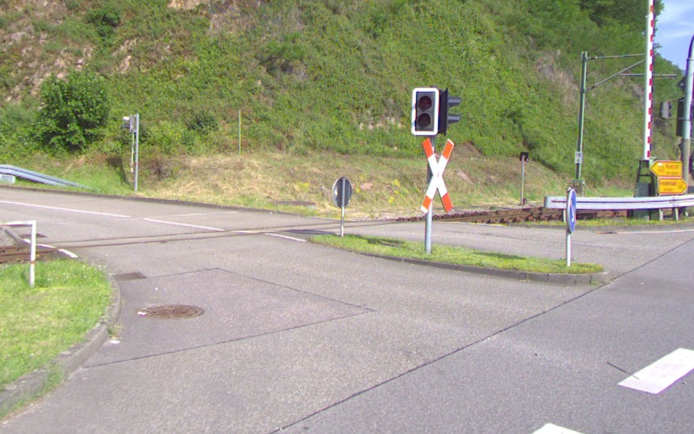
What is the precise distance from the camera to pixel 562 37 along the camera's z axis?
5401 centimetres

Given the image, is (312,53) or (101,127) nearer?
(101,127)

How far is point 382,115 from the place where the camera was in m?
33.9

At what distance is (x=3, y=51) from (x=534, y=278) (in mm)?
29344

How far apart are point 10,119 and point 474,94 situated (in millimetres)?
26972

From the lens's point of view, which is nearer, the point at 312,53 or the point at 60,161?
the point at 60,161

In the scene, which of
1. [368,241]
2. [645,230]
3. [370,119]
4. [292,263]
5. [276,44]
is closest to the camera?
[292,263]

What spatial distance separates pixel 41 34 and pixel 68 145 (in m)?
9.80

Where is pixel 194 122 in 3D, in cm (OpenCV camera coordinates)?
(-662, -395, 2673)

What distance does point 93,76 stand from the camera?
995 inches

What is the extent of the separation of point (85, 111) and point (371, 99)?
14703 mm

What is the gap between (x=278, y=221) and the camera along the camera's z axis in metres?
17.3

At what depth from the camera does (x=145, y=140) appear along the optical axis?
81.5 ft

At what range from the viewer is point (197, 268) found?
9.57 m

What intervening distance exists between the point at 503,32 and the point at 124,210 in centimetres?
3762

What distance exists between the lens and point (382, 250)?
11.2m

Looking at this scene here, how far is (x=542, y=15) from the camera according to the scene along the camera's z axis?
4964 centimetres

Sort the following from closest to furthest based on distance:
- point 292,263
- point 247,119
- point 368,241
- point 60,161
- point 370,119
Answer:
point 292,263
point 368,241
point 60,161
point 247,119
point 370,119

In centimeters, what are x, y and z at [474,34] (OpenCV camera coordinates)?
(871, -1231, 4531)

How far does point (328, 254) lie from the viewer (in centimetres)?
1093

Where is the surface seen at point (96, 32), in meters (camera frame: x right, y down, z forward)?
(-12.98, -9.18, 30.92)

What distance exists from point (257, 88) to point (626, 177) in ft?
87.4
